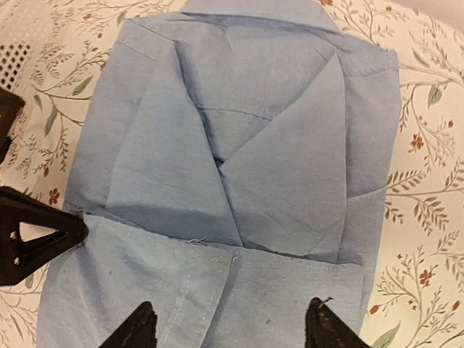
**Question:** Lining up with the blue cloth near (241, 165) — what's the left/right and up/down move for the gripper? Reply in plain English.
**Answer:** The lateral and vertical move bringing the gripper in line with the blue cloth near (241, 165) is 0.9 cm to the right and 1.6 cm up.

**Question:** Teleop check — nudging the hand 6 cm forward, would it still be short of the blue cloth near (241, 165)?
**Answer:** Yes

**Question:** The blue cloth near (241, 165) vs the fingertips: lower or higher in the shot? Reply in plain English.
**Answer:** The blue cloth near (241, 165) is higher in the shot.

